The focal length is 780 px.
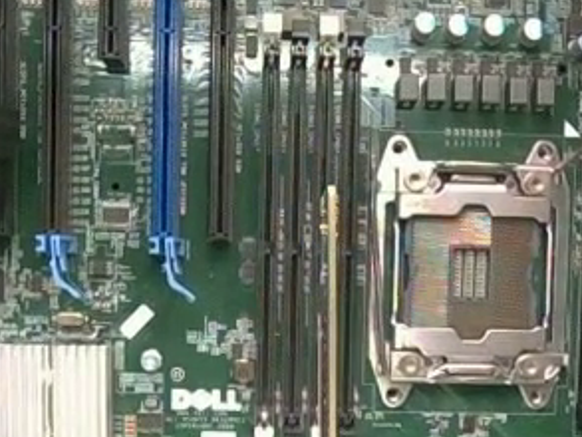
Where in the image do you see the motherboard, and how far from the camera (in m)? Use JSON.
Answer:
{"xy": [161, 332], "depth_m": 0.297}

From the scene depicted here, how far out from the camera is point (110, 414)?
290 mm

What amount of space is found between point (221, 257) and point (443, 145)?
0.095 m

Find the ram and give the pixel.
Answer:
(328, 352)

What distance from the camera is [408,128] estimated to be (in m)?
0.306

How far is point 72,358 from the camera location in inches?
11.38

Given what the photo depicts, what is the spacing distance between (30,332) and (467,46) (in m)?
0.199

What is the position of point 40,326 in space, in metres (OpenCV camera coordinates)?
(-0.095, 0.041, 0.296)

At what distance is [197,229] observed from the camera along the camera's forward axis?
30.1cm

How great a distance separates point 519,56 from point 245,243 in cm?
12.7

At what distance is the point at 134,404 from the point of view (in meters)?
0.294

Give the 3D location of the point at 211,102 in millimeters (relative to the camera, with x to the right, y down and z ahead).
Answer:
(-30, -43, 303)

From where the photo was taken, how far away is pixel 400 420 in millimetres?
297

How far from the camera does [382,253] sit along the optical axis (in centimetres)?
30.0

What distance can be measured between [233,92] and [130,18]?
0.157ft

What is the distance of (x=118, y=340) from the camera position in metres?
0.296
